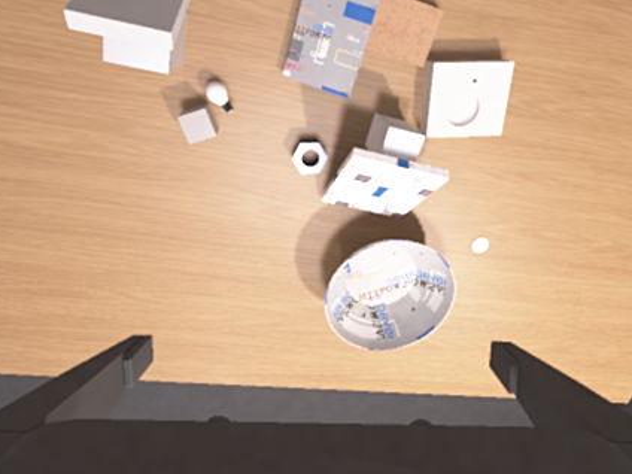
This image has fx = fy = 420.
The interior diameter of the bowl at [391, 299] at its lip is 18.0cm.
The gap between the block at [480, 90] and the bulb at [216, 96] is 23.3cm.
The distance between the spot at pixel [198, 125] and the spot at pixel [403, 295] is 38.9cm.
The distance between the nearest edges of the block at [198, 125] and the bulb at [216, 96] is 0.7cm.
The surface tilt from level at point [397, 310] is 52 deg.
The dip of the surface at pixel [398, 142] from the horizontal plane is 0 deg.
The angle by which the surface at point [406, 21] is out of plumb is 90 deg.
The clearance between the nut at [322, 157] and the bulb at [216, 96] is 8.9cm.
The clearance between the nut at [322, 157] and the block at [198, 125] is 9.5cm.
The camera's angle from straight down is 29 deg.
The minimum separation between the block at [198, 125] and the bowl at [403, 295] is 22.4cm.
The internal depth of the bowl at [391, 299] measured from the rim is 5.8cm.
